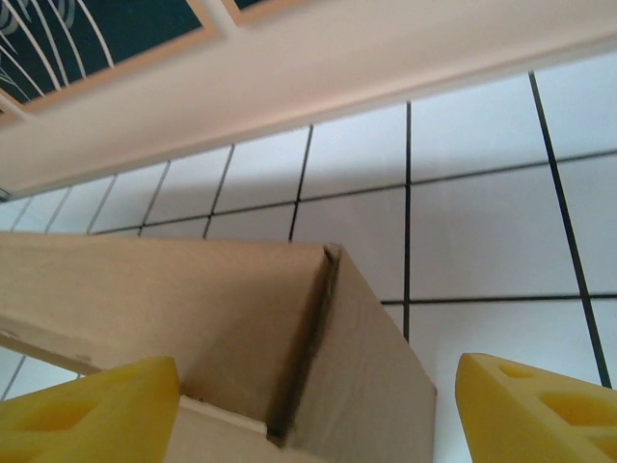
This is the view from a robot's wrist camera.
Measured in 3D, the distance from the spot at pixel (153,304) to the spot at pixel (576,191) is 10 inches.
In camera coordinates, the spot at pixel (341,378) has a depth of 4 inches.
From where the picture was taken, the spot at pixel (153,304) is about 5 inches away.
